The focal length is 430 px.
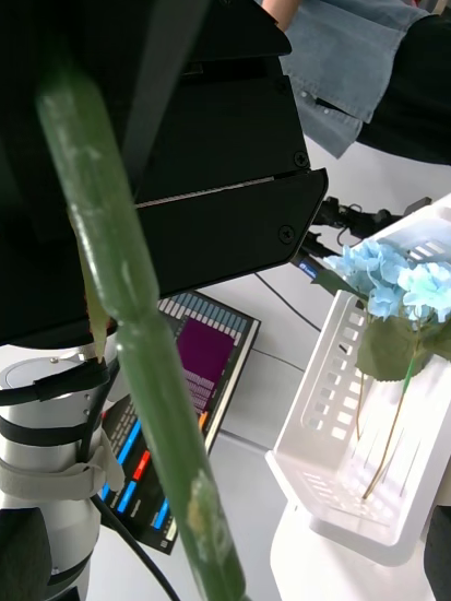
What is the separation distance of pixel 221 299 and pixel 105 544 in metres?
1.353

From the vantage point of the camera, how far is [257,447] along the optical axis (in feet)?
7.102

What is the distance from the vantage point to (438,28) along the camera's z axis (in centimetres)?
109.3

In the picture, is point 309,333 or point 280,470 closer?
point 280,470

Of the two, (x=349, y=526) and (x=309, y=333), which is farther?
(x=309, y=333)

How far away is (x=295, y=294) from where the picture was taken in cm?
217.1

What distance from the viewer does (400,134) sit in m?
1.306

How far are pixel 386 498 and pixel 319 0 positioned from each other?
1179mm

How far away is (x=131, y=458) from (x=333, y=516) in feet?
4.725

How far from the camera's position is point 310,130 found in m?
1.357

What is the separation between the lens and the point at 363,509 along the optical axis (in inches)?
19.91

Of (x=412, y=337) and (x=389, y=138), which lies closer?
(x=412, y=337)

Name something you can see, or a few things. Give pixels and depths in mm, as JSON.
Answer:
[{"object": "blue flower", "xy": [402, 283], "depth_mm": 513}]

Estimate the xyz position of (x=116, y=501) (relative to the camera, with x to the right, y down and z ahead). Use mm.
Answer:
(-425, 781, 1651)

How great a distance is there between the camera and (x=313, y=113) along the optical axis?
4.266 ft

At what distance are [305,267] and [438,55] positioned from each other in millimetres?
671

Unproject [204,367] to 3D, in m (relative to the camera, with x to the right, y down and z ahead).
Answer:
(-0.095, 0.310, 1.979)

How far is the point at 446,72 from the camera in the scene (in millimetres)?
1125
